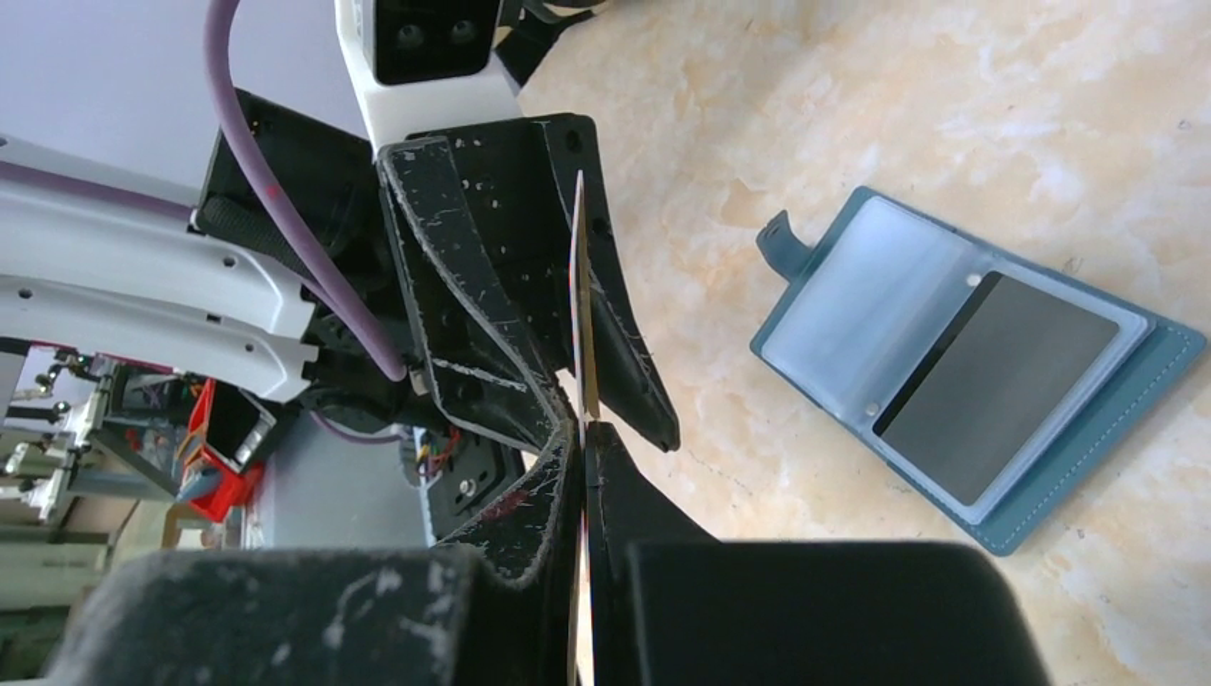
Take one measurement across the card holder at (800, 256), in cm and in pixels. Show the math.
Real size ~ 15.6 cm
Opposite edges: (834, 223), (1106, 452)
Size in the image = sqrt((1106 - 834)**2 + (452 - 223)**2) = 356 px
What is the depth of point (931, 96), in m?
0.309
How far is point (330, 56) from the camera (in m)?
0.590
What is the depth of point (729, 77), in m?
0.416
